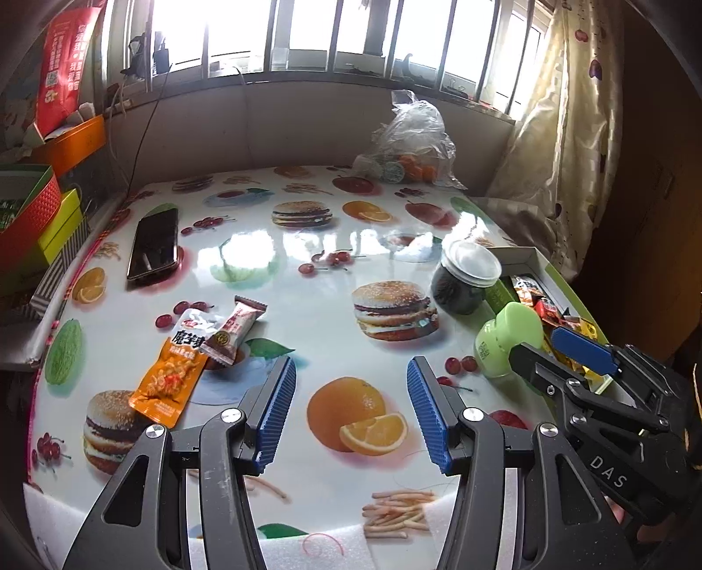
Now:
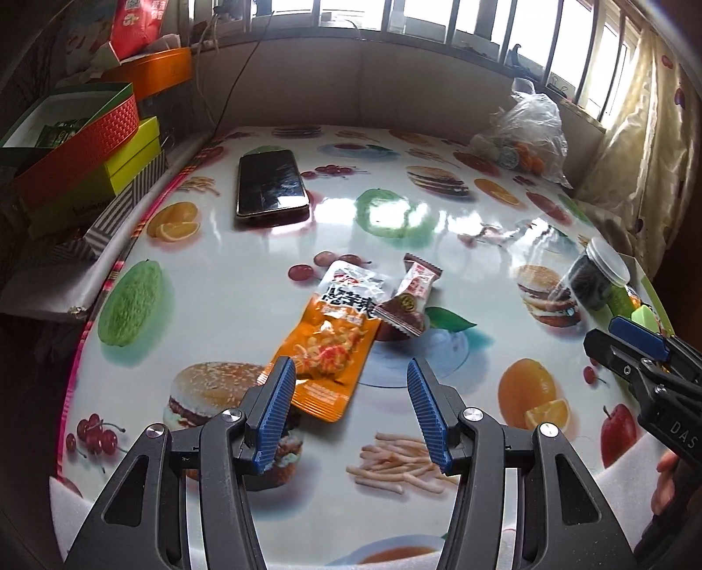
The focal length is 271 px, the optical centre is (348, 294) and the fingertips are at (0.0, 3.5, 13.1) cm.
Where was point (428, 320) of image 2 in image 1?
[248, 350]
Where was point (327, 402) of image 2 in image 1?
[168, 415]
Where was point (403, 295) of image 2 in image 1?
[219, 333]
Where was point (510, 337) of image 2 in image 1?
[331, 358]
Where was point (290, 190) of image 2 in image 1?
[165, 251]
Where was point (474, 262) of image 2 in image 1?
[313, 290]
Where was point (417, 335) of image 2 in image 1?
[230, 363]
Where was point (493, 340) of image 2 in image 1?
[308, 362]
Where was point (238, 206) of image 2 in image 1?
[129, 270]
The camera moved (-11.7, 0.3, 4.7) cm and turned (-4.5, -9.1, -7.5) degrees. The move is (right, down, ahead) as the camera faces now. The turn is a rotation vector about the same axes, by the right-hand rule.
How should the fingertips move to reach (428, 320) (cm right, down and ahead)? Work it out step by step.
Match in image 1: (248, 350)
Lens distortion: too large to triangulate
Estimated depth ≈ 19.7 cm
Right of the camera ≈ 6.0 cm
Down from the camera ≈ 2.0 cm
From the fingertips = (right, down, depth) − fingertips = (6.0, 2.0, 19.7) − (0.0, 3.5, 13.1) = (6.0, -1.5, 6.6) cm
Would the fingertips close on that exact spot? no
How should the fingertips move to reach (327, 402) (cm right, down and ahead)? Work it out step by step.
Match in image 1: (168, 415)
Lens distortion: too large to triangulate
Estimated depth ≈ 14.8 cm
Right of the camera ≈ -1.2 cm
Down from the camera ≈ 6.3 cm
From the fingertips = (right, down, depth) − fingertips = (-1.2, 6.3, 14.8) − (0.0, 3.5, 13.1) = (-1.2, 2.8, 1.7) cm
Would the fingertips close on that exact spot? no
